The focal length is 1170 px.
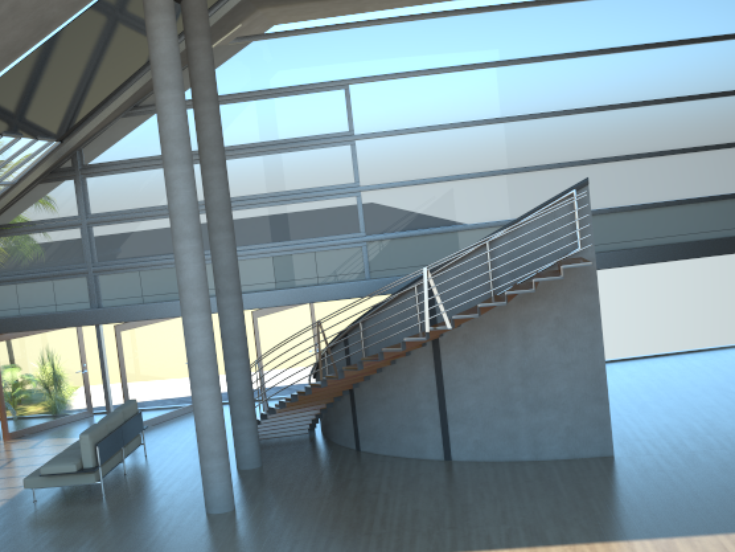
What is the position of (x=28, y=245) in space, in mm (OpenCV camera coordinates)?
(-6251, -566, 21233)

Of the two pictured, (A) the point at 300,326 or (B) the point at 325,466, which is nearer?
(B) the point at 325,466

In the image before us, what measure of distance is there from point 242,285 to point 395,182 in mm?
3257

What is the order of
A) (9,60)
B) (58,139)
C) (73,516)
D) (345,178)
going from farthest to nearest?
(345,178) > (58,139) > (73,516) > (9,60)

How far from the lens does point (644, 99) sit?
21006mm

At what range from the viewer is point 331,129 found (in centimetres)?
2053

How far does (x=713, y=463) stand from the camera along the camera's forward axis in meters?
14.7

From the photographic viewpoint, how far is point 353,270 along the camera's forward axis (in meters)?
20.7

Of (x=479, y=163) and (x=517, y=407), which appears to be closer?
(x=517, y=407)

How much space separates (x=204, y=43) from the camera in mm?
16518

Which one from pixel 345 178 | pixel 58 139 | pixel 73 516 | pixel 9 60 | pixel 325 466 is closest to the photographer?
pixel 9 60

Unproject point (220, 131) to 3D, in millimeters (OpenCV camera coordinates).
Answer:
(-2103, -2057, 16664)

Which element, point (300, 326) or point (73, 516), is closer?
point (73, 516)

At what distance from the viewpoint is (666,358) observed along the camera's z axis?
22847 mm

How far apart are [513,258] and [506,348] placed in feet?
3.92

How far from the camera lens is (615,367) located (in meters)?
22.4

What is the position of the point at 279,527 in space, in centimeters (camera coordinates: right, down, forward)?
(-103, 296, 1371)

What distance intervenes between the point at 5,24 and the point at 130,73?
212 inches

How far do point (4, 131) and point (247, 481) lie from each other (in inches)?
241

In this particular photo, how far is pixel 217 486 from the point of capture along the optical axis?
14.6m

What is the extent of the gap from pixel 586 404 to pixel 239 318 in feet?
16.3

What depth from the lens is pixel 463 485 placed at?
14846mm

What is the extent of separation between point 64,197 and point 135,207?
138 centimetres
